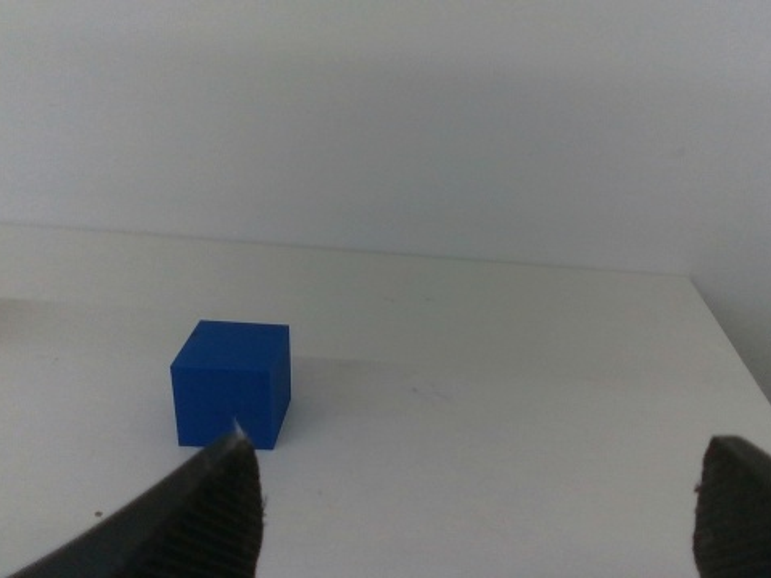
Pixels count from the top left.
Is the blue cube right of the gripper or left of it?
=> Left.
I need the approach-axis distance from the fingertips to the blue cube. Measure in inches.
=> Approx. 9.3 inches.
